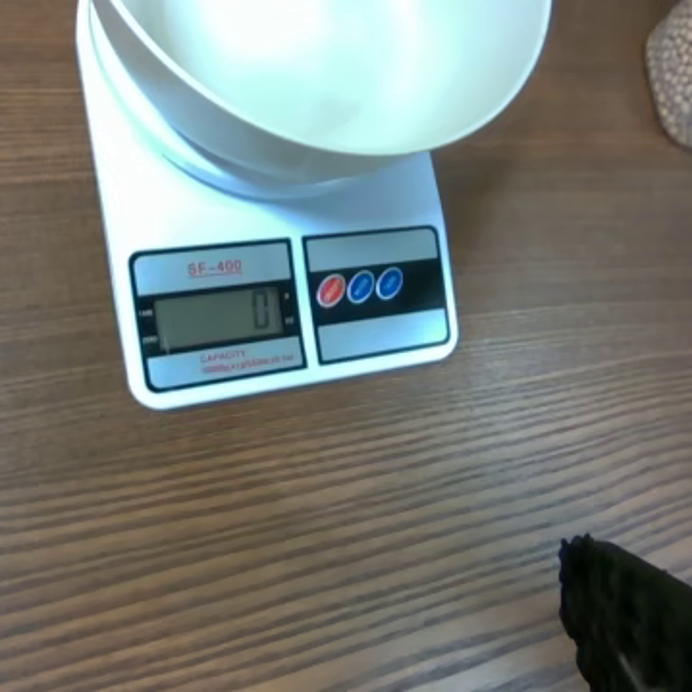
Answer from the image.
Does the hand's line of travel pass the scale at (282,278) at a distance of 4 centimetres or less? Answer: Yes
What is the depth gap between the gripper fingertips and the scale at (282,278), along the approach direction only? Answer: About 17.7 centimetres.
